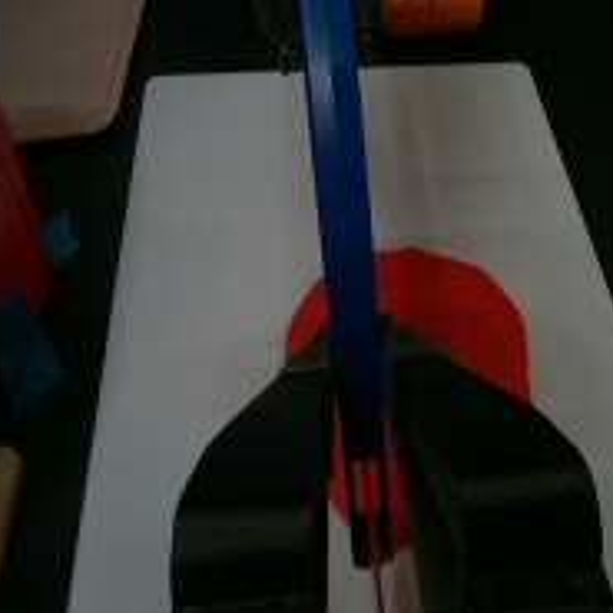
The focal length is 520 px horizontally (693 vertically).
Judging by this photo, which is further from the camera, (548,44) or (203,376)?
(548,44)

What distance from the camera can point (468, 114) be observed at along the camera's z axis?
34.2cm

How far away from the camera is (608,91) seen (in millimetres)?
352

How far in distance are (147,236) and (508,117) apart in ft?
0.790

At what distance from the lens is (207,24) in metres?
0.394

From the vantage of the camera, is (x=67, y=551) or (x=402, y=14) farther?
(x=402, y=14)

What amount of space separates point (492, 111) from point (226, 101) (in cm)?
18.1

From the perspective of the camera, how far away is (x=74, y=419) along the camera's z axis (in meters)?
0.263

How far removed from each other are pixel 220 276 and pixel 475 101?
0.197m

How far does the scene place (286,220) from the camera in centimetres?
30.9

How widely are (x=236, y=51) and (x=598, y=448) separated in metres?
0.305

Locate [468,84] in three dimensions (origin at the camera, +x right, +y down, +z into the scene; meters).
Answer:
(0.115, -0.118, 0.353)

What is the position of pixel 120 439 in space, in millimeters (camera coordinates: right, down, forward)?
(-88, 47, 257)

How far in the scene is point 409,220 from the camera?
30.7cm

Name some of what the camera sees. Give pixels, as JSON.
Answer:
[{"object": "handle", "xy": [326, 137]}]

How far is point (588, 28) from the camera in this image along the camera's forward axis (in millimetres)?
382

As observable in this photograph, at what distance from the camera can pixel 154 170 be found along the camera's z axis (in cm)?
32.8
